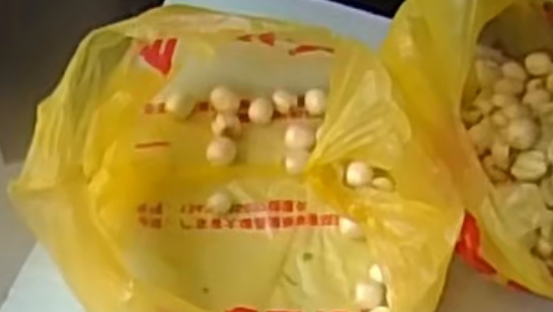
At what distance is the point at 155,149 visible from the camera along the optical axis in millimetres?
561

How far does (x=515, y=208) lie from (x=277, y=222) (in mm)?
153

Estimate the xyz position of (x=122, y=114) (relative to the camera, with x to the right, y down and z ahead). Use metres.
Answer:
(-0.083, -0.023, 0.514)

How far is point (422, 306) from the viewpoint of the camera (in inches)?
18.02

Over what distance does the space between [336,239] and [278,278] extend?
42 mm

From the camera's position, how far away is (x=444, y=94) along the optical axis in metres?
0.495

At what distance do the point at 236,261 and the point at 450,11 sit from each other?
0.177m

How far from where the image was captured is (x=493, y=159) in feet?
1.771

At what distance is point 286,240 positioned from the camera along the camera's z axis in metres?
0.545

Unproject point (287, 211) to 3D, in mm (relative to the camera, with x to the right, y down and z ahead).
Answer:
(6, 31, 554)

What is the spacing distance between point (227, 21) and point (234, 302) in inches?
6.03

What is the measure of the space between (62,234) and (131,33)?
10.6 cm

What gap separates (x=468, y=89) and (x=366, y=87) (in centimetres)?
16.1

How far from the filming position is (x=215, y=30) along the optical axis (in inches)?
18.40

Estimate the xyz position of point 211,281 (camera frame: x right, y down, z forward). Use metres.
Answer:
(-0.036, 0.069, 0.529)

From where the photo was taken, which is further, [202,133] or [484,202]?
[202,133]

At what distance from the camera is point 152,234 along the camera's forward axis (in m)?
0.540

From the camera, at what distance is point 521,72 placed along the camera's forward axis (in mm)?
611

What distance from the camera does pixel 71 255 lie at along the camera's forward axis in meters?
0.449
